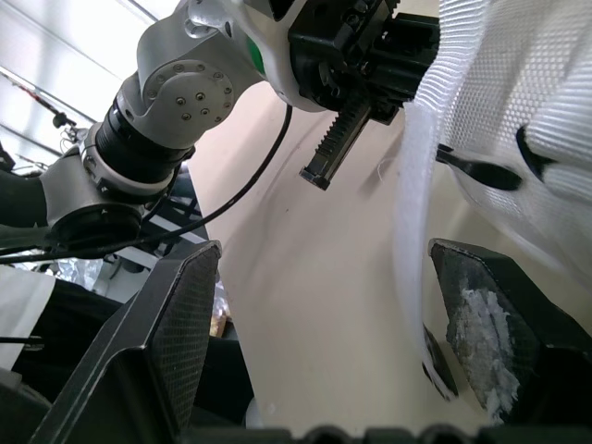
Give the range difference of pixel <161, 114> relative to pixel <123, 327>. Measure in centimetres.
15.0 cm.
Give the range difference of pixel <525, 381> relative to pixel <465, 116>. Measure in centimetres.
-2.0 cm.
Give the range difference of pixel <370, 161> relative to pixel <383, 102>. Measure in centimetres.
3.7 cm.
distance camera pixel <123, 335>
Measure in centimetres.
6.1 cm.
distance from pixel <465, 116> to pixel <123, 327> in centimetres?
8.2 cm.
